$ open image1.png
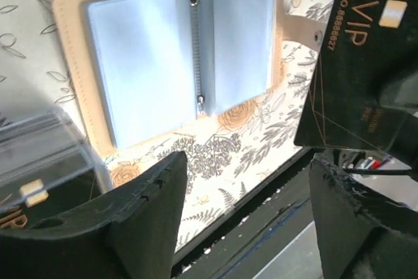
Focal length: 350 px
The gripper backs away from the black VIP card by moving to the left.
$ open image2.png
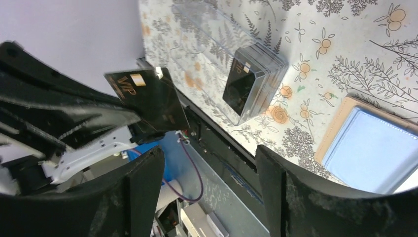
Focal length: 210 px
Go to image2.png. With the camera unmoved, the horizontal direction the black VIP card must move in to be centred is right.
